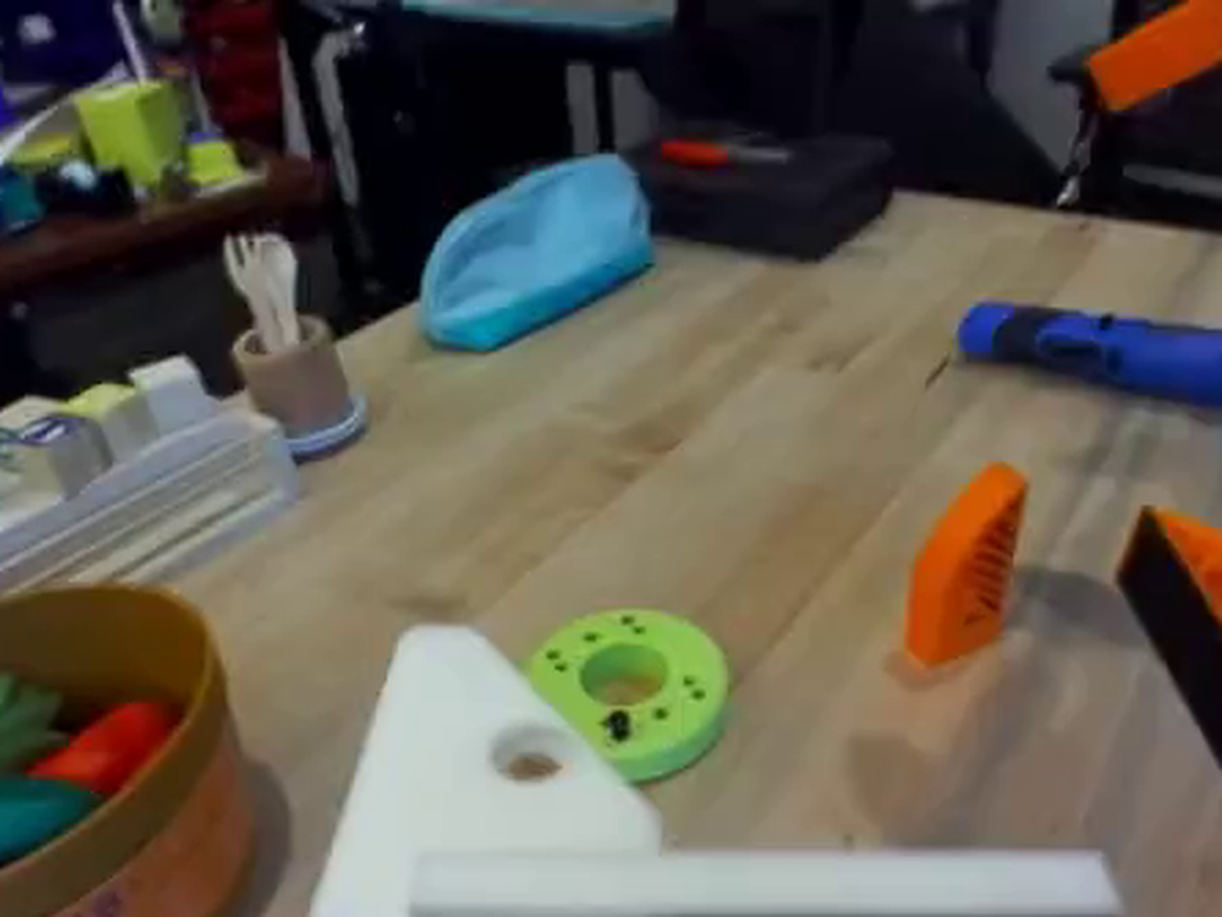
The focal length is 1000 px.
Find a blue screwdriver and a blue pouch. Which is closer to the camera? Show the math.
Blue screwdriver: pixel (1220, 369), depth ≈ 58.9 cm
Blue pouch: pixel (542, 245), depth ≈ 76.2 cm
Compare the depths: 58.9 < 76.2
Closer: blue screwdriver
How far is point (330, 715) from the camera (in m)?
0.443
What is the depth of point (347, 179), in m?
2.795
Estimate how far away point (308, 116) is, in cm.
256.6
